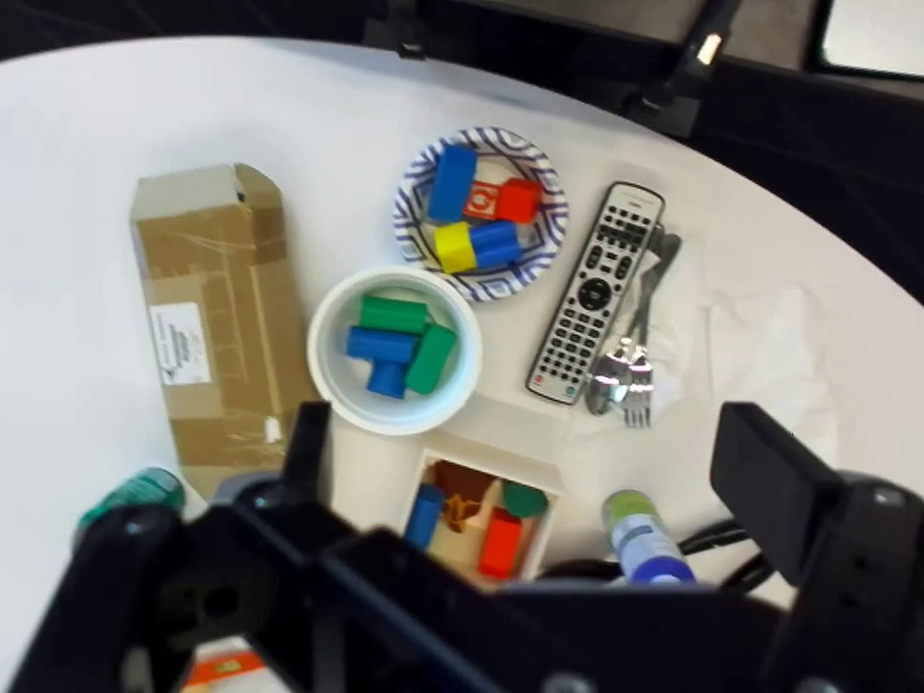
What does the white bowl at (394, 417) measure across?
[a] 38.3 cm
[b] 15.7 cm
[c] 24.5 cm
[d] 10.1 cm
b
How wide must the gripper open to fit around the remote?
[a] 10.4 cm
[b] 21.9 cm
[c] 5.0 cm
c
Tell me the actual length of the remote.
[a] 40.5 cm
[b] 79.0 cm
[c] 20.7 cm
c
How far is the blue cylinder at (376, 345) from me, looking through this camera?
[a] 41.2 cm
[b] 104.1 cm
[c] 65.5 cm
c
